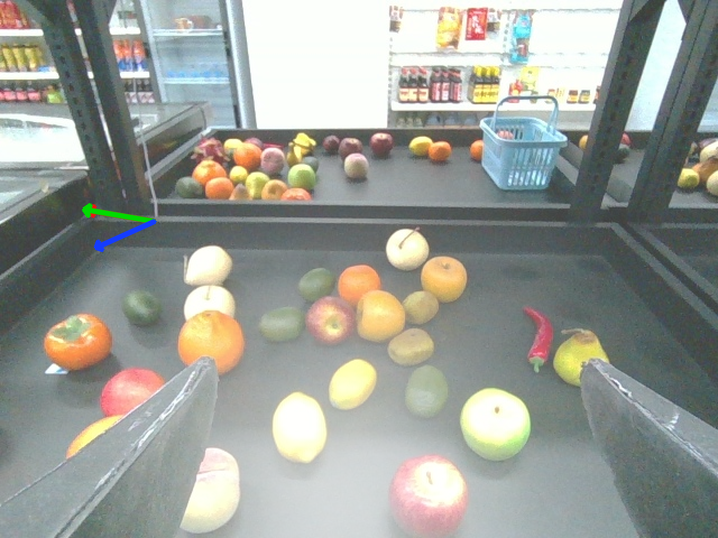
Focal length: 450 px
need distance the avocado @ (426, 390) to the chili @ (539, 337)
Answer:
24.6 centimetres
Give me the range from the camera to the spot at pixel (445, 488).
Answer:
45.6 centimetres
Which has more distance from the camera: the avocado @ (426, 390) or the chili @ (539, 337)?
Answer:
the chili
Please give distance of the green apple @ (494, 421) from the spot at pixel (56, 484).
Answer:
54.1 centimetres
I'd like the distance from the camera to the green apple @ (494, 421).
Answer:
54.0 centimetres
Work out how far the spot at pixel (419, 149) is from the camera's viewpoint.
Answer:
182.9 centimetres
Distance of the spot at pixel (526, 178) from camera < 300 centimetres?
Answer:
yes
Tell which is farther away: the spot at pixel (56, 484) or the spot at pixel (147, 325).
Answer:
the spot at pixel (147, 325)
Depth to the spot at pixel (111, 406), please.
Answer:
54.6 centimetres
